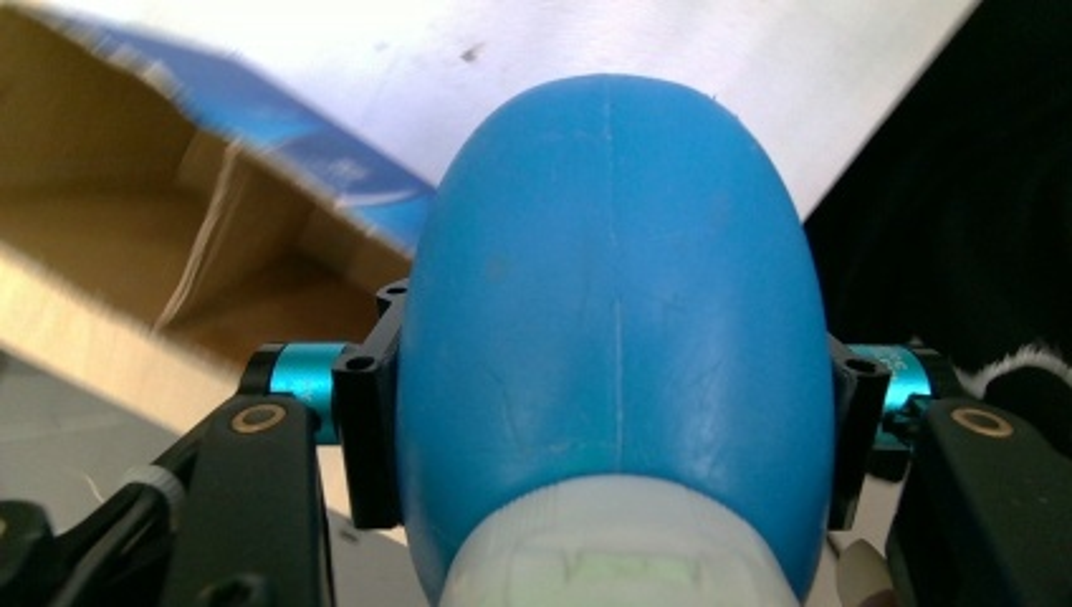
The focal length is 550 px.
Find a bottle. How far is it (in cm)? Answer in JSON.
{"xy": [613, 292], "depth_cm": 6.8}
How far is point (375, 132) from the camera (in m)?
0.375
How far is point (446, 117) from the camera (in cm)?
37.3
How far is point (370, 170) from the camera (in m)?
0.310
